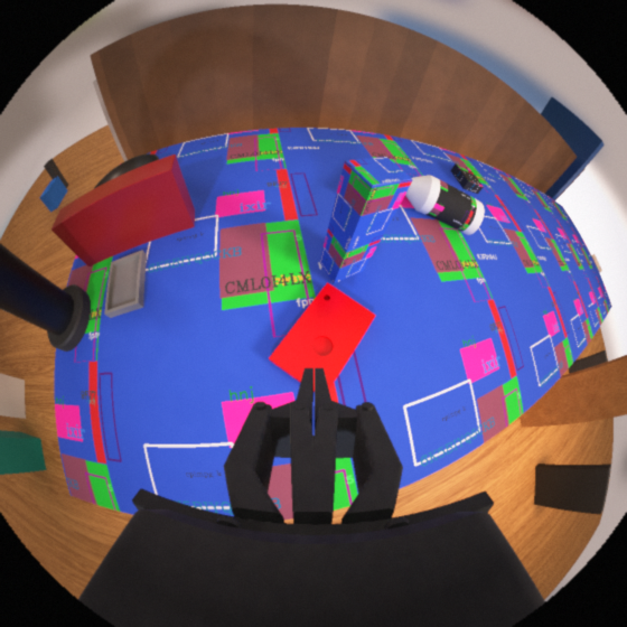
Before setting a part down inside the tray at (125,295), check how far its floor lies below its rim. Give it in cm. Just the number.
0.8
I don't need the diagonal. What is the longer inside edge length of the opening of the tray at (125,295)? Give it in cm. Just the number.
6.7
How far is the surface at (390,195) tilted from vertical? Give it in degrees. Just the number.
0
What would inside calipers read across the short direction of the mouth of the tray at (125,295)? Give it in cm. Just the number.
4.6
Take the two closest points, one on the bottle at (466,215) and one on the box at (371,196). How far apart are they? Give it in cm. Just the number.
13.2
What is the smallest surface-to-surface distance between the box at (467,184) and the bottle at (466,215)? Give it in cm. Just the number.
12.5
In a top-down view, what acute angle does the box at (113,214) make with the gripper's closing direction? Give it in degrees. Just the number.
18
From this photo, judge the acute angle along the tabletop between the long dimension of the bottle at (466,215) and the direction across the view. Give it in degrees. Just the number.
15
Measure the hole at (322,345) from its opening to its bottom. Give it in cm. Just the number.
0.4
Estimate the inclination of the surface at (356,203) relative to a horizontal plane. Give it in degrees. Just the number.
90
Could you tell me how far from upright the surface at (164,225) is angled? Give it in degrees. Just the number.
0
